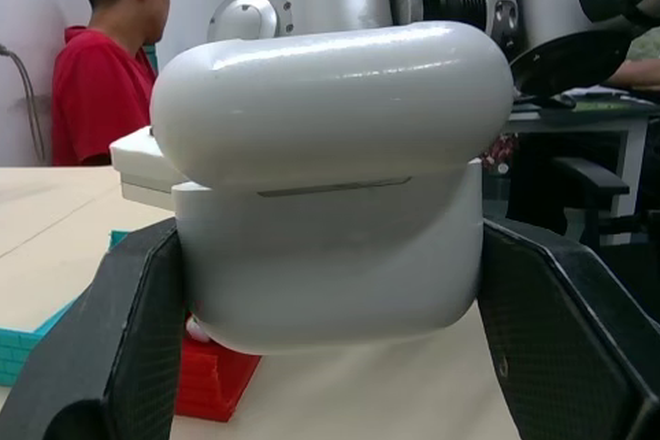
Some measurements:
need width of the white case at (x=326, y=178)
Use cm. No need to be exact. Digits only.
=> 5
